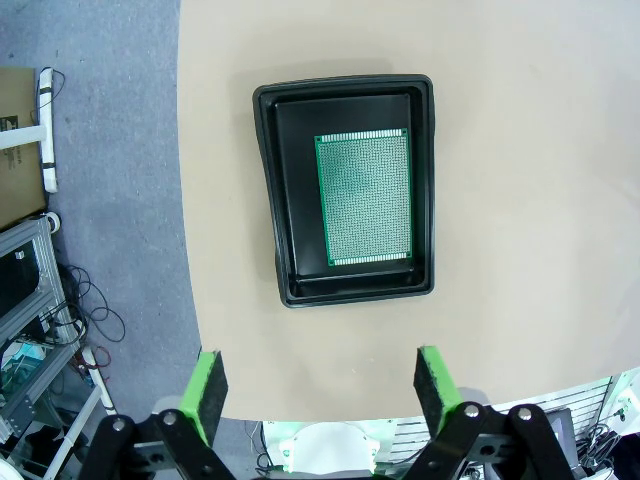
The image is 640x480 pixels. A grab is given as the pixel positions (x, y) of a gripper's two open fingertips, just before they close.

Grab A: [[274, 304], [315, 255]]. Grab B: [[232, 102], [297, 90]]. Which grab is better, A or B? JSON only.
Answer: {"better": "A", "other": "finger_hits_object"}

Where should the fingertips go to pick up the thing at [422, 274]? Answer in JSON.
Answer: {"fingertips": [[399, 188], [436, 186]]}

